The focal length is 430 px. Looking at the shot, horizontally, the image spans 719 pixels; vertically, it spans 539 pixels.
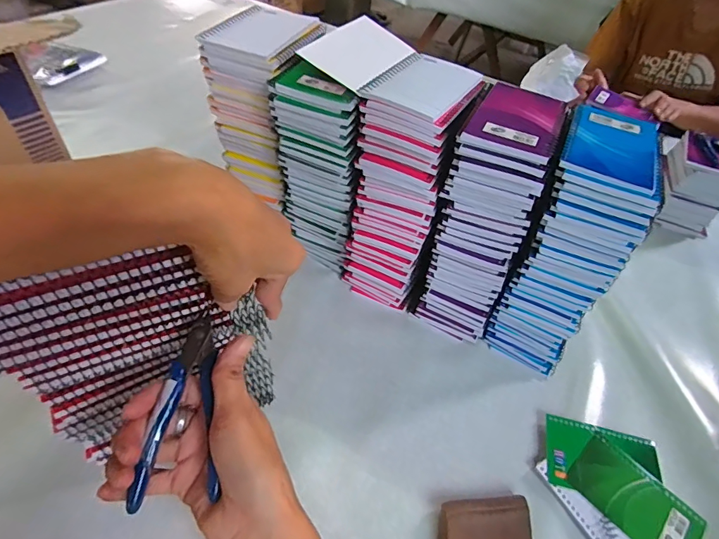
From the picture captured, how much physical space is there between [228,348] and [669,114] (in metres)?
1.03

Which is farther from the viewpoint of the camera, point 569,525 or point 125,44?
point 125,44

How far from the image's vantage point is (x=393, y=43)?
497 millimetres

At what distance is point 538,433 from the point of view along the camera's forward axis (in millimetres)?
479

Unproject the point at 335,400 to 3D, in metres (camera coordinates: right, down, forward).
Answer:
(-0.025, 0.150, 0.500)

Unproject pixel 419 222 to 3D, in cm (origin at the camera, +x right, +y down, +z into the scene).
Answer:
(7.1, -5.4, 49.4)

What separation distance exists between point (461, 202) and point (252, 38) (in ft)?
0.96

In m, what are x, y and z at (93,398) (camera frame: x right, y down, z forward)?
(-0.195, 0.095, 0.342)

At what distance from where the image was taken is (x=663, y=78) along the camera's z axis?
1060mm

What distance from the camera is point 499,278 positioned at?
0.49m

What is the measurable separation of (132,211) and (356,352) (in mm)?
374

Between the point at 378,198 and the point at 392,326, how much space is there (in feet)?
0.58

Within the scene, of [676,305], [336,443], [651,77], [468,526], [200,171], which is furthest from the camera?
[651,77]

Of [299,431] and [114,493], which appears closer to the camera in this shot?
[114,493]

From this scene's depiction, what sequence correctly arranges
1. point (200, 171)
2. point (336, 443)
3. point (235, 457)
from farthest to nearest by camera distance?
point (336, 443)
point (235, 457)
point (200, 171)

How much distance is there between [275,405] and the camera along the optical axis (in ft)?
1.64

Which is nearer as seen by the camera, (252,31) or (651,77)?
(252,31)

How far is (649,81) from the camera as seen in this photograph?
3.541 feet

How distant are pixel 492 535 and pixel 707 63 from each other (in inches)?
48.07

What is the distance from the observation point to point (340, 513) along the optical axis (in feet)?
1.39

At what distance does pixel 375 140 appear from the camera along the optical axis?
1.468 feet

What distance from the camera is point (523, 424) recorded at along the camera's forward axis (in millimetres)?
489

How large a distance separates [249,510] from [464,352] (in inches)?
14.12
